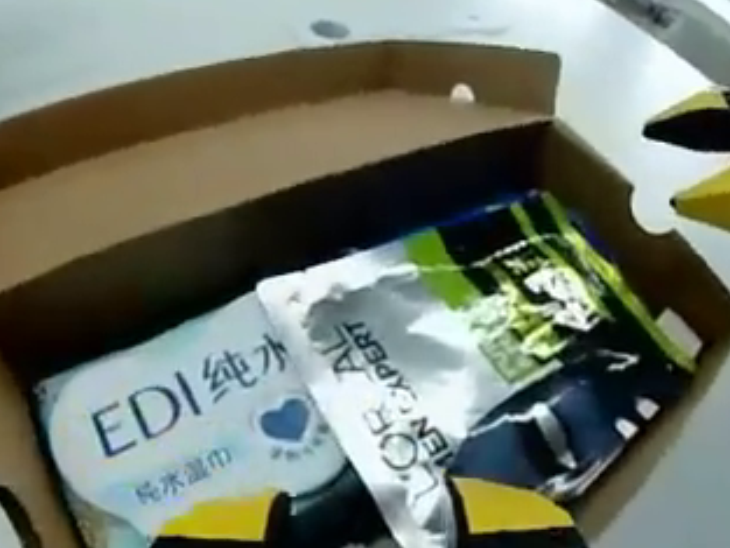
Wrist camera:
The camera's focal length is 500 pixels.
closer to viewer the silver-and-green pouch seen at (x=462, y=343) vs the white-and-blue soft pack seen at (x=183, y=432) = white-and-blue soft pack
the surface at (x=320, y=87) depth estimate (m) = 0.333
camera range to the surface at (x=197, y=439) (m) = 0.141
the surface at (x=302, y=194) camera range (m) = 0.185
the surface at (x=148, y=518) range from camera (m) = 0.124
the surface at (x=288, y=103) camera distance (m) = 0.324
which farther the surface at (x=31, y=236) vs the surface at (x=686, y=166) = surface at (x=686, y=166)
